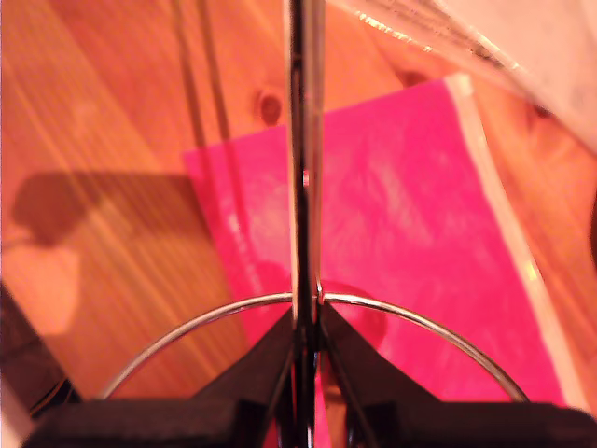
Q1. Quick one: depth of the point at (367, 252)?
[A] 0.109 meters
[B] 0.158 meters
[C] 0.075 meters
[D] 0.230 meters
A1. D

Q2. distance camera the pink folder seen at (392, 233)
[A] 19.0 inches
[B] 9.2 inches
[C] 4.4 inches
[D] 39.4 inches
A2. B

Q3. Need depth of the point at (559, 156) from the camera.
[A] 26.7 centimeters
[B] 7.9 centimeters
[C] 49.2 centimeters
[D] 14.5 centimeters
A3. A

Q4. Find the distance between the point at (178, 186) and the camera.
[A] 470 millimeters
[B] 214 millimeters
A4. B

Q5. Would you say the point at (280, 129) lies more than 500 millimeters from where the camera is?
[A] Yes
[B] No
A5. B

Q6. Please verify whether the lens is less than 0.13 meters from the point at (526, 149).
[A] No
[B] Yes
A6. A

